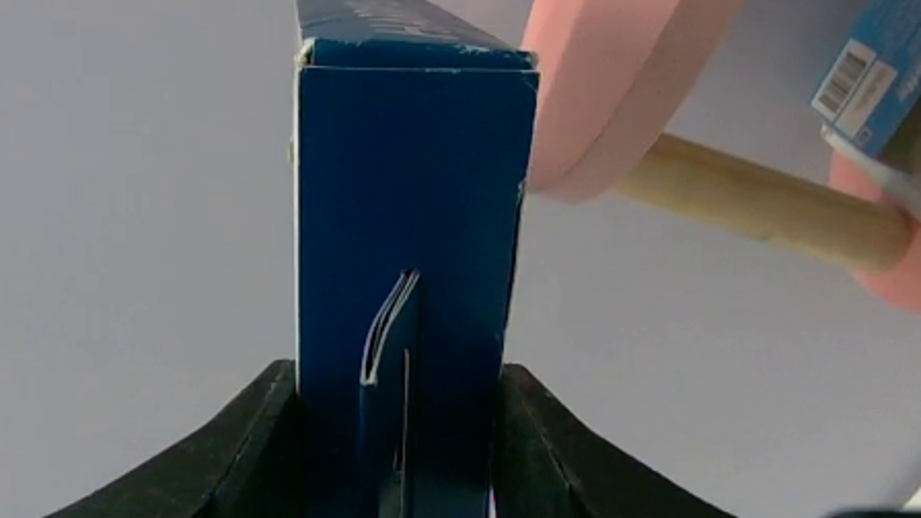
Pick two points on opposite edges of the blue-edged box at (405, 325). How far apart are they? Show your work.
Actual size ~ 3.1 cm
Opposite edges: (298, 322), (503, 328)
Apparent size = sqrt((503 - 298)**2 + (328 - 322)**2) = 205 px
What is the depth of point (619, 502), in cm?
8.2
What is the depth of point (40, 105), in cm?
40.0
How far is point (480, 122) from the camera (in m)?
0.11
